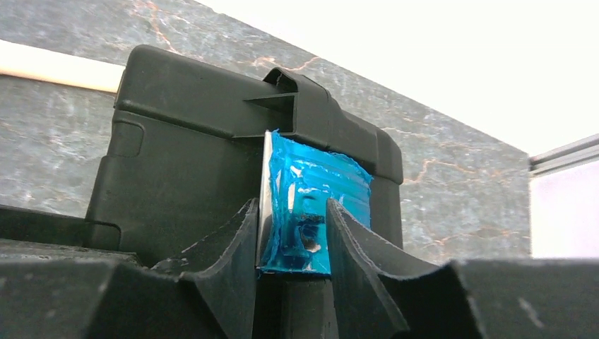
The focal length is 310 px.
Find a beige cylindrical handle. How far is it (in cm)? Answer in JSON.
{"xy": [30, 63], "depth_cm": 34.0}
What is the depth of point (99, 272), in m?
0.033
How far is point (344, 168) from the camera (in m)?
0.178
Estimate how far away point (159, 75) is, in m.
0.164
